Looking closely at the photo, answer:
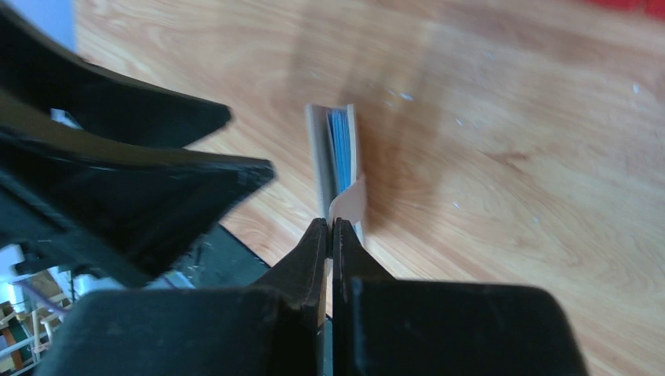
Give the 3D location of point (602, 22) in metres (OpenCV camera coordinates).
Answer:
(0.131, -0.078, 0.159)

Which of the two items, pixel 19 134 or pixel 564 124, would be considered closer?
pixel 19 134

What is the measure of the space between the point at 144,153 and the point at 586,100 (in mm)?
209

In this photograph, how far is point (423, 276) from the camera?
24.9cm

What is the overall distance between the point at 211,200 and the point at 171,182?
2.3 centimetres

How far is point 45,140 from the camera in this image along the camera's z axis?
0.330 ft

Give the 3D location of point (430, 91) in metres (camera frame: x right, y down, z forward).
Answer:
(0.064, -0.061, 0.214)

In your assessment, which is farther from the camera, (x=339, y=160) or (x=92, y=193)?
(x=339, y=160)

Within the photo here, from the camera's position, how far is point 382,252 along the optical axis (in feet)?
0.871

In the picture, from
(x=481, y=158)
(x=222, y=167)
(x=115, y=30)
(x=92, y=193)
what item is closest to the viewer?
(x=92, y=193)

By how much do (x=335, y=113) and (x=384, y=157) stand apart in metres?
0.048

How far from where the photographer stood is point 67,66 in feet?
0.528

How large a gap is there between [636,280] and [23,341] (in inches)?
183.55

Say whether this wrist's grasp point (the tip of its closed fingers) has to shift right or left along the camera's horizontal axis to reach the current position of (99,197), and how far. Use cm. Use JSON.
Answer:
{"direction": "left", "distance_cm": 8.2}

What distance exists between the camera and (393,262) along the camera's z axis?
0.858ft

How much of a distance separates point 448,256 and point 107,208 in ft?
0.665

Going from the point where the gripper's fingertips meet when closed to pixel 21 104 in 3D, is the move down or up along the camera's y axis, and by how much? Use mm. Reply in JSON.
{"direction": "up", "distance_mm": 43}

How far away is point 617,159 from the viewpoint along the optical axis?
0.550 feet

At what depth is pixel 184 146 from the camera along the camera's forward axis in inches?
8.61

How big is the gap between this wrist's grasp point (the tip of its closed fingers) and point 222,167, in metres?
0.052

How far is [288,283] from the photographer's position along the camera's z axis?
0.078 m

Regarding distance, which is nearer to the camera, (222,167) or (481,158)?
(222,167)

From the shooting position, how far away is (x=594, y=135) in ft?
0.561

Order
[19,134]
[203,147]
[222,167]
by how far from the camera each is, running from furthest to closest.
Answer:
[203,147] > [222,167] > [19,134]

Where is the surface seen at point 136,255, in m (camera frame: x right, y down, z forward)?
(-0.082, 0.030, 0.142)

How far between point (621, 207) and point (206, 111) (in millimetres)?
238

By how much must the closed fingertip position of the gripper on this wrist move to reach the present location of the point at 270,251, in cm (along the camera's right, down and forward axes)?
(-5.4, 4.9, 19.7)
